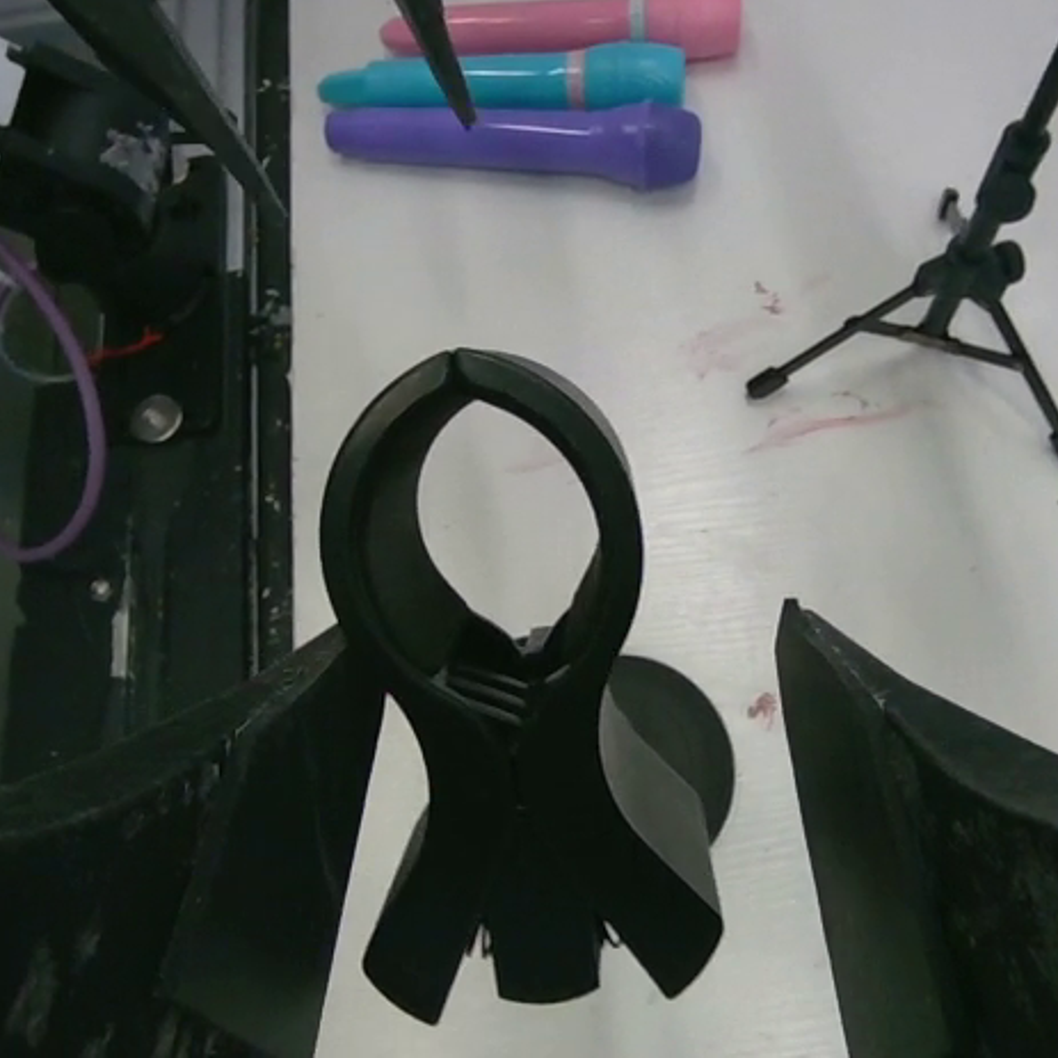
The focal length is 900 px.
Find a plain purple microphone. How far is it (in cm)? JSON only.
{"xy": [640, 145], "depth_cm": 51.6}
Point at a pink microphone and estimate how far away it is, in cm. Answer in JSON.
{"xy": [691, 17], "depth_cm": 55.2}
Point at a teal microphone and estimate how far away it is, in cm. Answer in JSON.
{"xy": [624, 74], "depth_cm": 53.7}
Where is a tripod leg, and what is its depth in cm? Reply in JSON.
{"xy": [766, 382], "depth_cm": 48.5}
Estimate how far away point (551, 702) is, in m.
0.122
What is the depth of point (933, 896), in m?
0.078
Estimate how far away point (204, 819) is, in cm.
8.2
